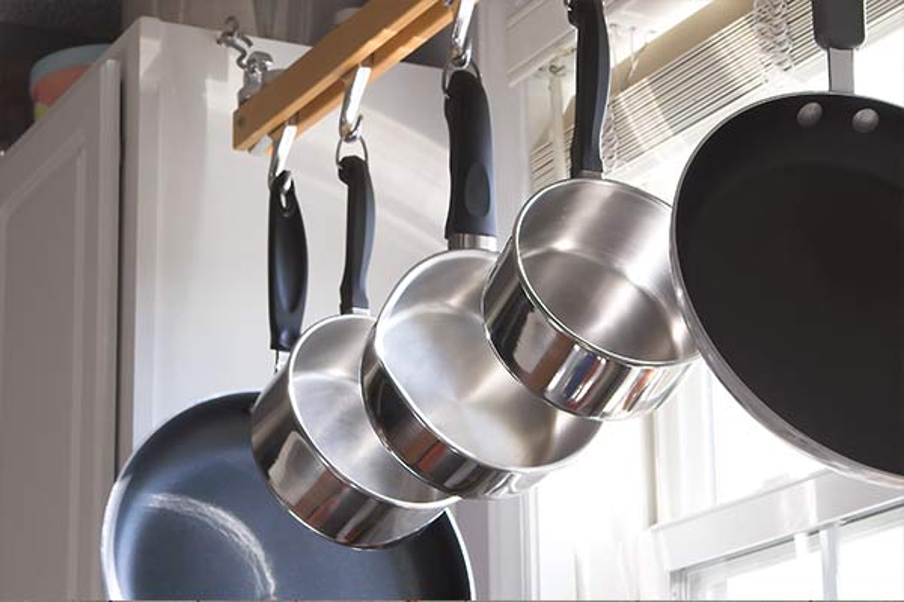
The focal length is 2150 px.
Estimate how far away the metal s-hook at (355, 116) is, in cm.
182.1
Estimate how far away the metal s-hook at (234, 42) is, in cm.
220.9
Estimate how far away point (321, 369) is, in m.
1.75
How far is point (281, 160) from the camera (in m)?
1.96
